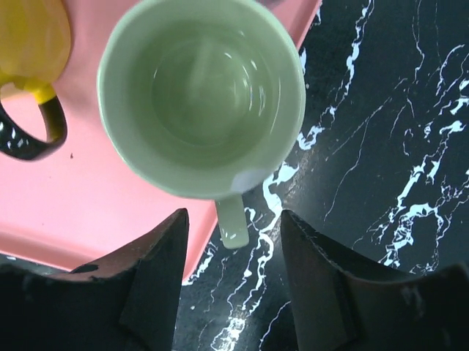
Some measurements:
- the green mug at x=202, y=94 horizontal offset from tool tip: Left 2 cm
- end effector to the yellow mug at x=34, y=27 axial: 6 cm
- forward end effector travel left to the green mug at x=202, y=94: 9 cm
